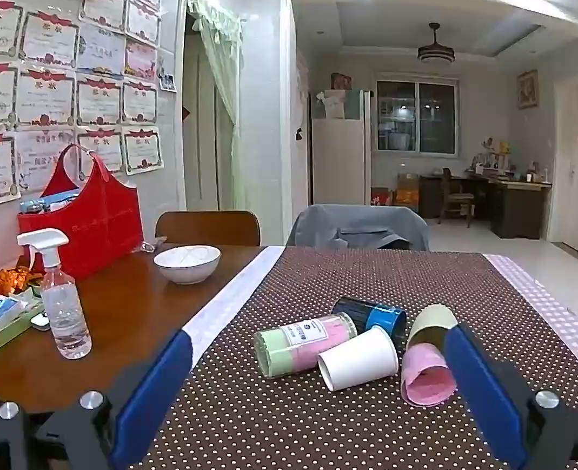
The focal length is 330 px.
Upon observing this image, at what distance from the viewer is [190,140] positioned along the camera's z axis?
8.074 ft

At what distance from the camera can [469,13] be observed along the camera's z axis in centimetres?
265.7

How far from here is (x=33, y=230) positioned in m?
0.648

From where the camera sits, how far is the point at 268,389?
0.401m

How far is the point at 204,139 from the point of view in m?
2.479

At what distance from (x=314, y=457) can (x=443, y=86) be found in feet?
17.869

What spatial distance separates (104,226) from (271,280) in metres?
0.535

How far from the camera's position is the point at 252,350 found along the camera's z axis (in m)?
0.492

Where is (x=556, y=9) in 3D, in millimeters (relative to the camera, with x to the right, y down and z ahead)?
(2268, -2011, 1670)

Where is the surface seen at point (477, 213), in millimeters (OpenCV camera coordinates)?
(2765, -319, 4341)

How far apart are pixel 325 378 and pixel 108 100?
1246mm

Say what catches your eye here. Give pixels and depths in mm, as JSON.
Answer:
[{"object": "brown dotted tablecloth", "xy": [314, 443], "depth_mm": 304}, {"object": "white paper cup", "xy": [358, 358], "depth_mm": 382}, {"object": "green-pink labelled tumbler", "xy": [304, 342], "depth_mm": 415}, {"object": "spray bottle", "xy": [62, 303], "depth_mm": 436}, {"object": "pale green cup", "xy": [431, 322], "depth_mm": 414}, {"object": "red bag", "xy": [93, 216], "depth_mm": 827}]

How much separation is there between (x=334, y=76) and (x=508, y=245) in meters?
2.968

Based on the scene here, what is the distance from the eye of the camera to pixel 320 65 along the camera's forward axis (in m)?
4.421

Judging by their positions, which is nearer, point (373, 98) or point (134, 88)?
point (134, 88)

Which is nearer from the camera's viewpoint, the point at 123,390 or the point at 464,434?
the point at 123,390

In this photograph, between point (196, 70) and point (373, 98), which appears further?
point (373, 98)

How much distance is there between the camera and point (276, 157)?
8.387ft
